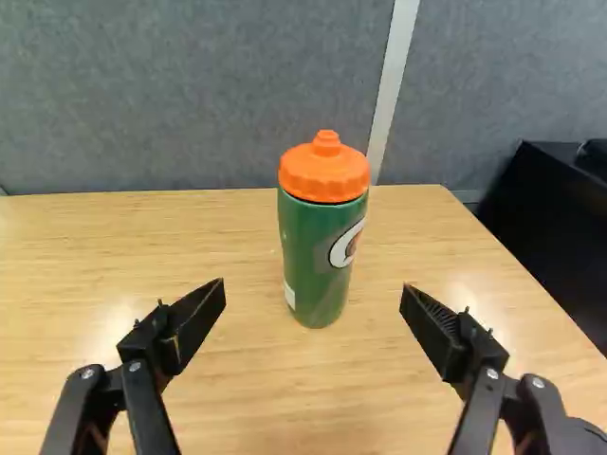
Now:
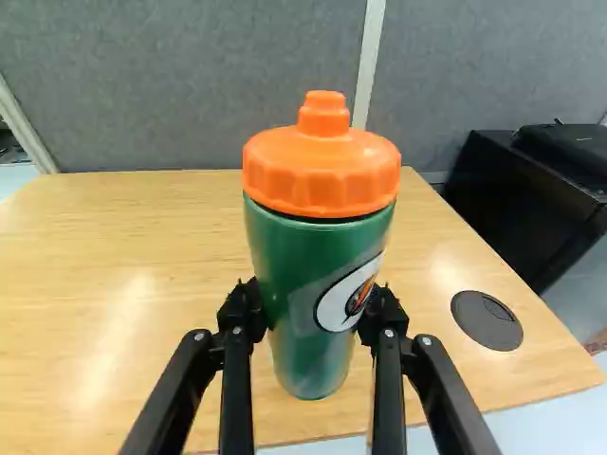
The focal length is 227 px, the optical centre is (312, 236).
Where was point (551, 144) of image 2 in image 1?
out of view
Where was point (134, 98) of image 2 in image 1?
[83, 101]
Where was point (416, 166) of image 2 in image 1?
[450, 182]
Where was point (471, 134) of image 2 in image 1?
[522, 145]
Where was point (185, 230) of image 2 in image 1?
[139, 295]
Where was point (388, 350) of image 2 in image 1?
on the gripper
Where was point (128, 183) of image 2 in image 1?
[81, 212]
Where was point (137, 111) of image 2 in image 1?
[89, 118]
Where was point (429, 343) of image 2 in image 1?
moved
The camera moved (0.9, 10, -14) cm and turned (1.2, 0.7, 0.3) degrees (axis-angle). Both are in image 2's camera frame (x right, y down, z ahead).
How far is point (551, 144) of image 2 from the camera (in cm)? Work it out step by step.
In image 1: out of view, so can't triangulate
Depth ~ 50.4 cm
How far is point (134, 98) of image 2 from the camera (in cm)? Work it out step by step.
In image 1: (83, 101)
Lens distortion: too large to triangulate
Depth ~ 53.7 cm
